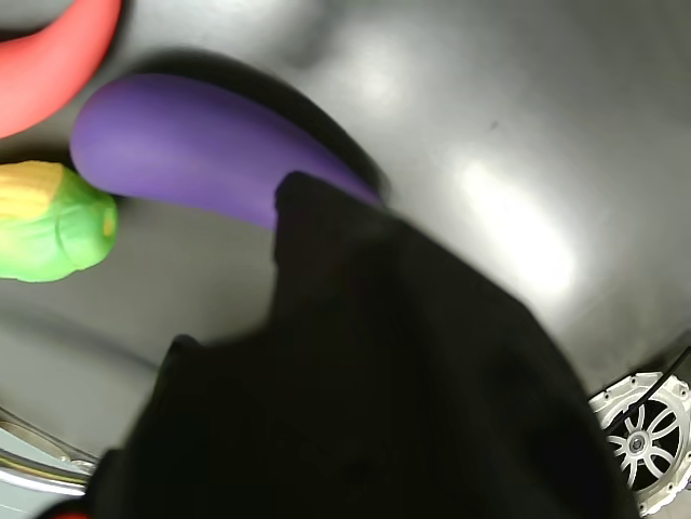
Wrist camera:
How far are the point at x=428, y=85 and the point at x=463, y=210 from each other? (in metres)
~0.058 metres
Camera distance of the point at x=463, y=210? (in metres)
~0.186 metres
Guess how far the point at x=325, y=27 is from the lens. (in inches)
~5.3 inches
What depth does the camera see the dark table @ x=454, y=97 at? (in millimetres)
~151 millimetres
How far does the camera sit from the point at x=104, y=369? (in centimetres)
~28.4 centimetres
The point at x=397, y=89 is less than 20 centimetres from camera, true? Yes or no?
yes
